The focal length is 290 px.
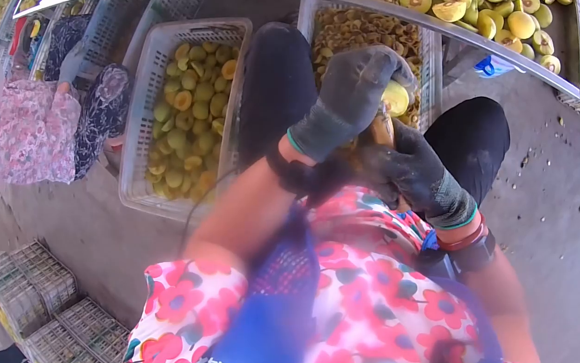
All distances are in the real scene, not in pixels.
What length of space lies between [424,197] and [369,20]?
67.8 centimetres

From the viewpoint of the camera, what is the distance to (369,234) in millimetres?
339

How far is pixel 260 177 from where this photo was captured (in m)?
0.31

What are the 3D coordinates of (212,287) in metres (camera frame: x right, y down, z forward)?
(-0.075, 0.093, 0.240)

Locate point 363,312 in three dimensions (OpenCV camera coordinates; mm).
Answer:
(64, 124, 242)

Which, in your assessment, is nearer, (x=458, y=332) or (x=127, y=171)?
(x=458, y=332)

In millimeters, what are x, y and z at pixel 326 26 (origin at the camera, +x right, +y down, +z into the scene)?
(88, -471, 774)

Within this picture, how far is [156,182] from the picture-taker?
0.91 metres

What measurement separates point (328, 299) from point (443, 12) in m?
0.48

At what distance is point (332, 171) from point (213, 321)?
0.20 m

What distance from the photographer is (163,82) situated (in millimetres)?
880

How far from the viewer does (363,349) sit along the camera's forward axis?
20.1 centimetres

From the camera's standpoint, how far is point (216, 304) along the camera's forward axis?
222 mm

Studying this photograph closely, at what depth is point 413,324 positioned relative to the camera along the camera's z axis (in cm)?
23.4

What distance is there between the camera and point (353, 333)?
21.8 cm

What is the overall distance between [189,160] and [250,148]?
44.7cm

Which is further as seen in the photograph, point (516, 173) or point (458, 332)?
point (516, 173)

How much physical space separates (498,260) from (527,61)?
42.1 centimetres

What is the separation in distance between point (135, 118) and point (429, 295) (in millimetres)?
886

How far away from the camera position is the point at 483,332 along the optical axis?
20.7 centimetres
